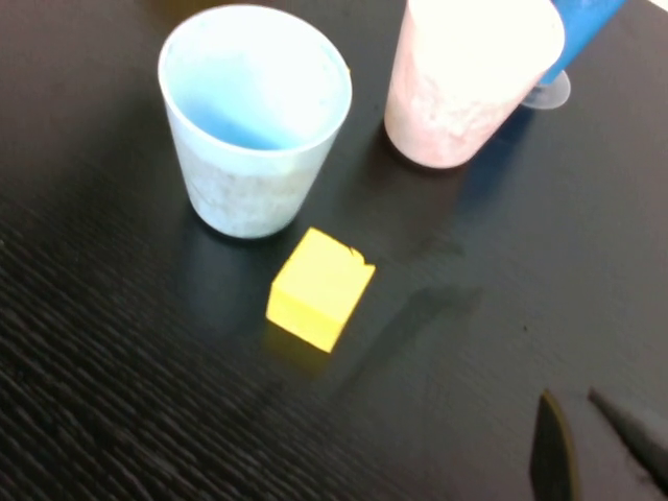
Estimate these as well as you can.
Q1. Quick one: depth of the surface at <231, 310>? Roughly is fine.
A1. Around 12 inches

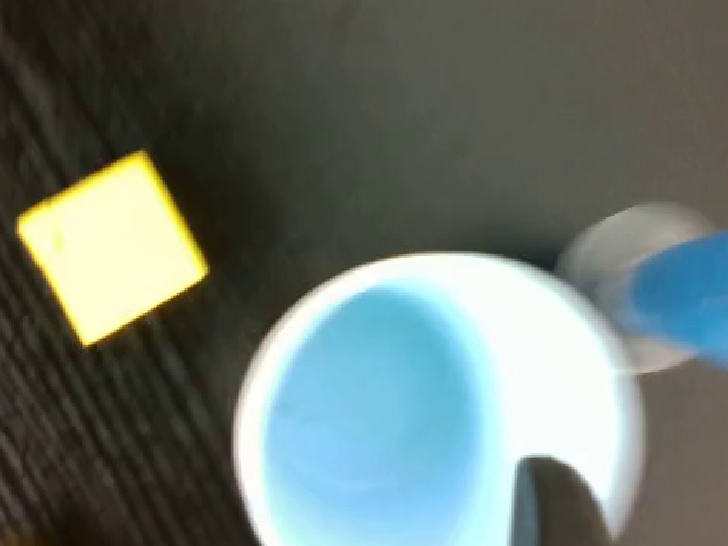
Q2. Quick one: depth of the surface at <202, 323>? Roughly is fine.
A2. Around 12 inches

